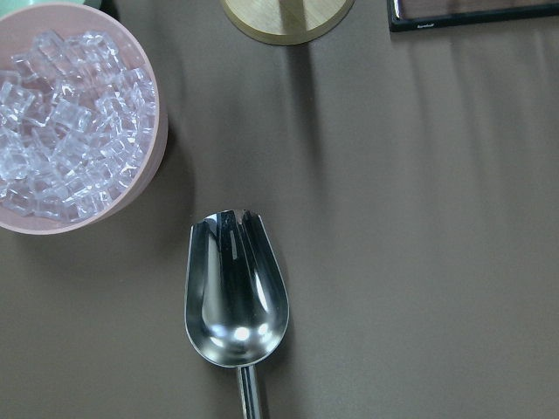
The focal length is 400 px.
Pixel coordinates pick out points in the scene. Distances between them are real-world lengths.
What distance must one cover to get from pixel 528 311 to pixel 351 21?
1.094 feet

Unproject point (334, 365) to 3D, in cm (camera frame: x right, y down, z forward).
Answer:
(5.2, 15.4, 39.5)

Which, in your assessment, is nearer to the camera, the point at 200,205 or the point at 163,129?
the point at 163,129

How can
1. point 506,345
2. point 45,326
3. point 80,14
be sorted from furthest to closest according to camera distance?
point 45,326, point 506,345, point 80,14

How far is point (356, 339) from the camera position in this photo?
0.394 meters

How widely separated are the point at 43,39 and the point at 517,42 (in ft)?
1.492

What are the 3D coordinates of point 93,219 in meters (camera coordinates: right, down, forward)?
(-0.152, 0.009, 0.328)

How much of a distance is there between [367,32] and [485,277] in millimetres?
269

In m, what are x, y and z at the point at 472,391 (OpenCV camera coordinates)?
(0.181, 0.173, 0.381)

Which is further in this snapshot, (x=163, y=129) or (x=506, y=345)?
(x=506, y=345)

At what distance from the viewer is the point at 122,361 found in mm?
416

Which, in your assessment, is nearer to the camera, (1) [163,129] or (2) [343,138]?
(1) [163,129]

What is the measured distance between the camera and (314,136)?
41.1cm

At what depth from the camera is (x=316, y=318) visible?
1.310 ft

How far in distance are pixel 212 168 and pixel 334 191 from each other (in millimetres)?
128

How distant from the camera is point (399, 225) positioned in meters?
0.397

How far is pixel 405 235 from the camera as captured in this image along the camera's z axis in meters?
0.396

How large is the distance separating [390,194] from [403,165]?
31mm

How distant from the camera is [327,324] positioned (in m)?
0.398

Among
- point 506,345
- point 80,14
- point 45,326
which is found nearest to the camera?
point 80,14

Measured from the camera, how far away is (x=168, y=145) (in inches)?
16.82

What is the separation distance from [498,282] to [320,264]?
170mm

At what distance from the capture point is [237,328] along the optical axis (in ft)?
1.243
